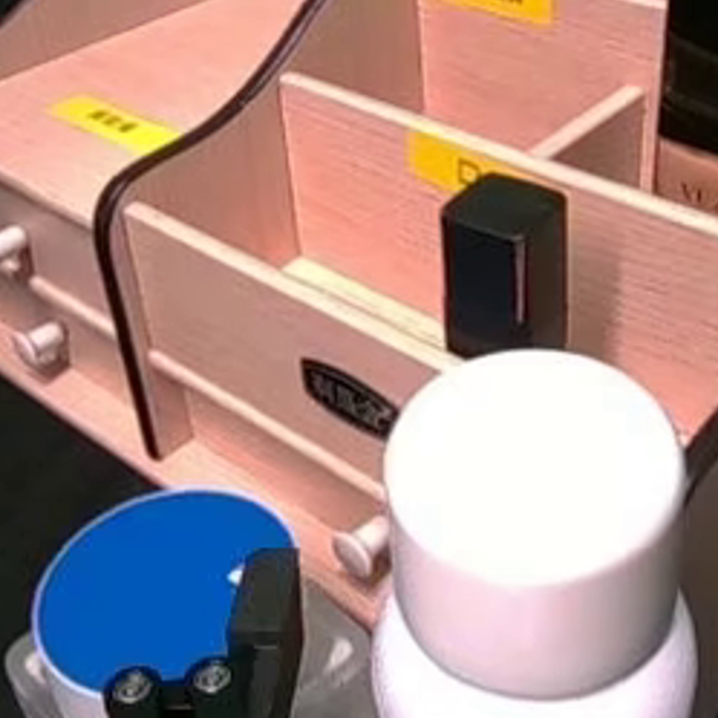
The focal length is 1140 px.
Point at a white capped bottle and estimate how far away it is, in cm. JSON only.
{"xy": [534, 543], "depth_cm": 12.3}
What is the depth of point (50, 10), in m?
0.375
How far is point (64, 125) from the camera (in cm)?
34.2
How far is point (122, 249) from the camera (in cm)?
29.0
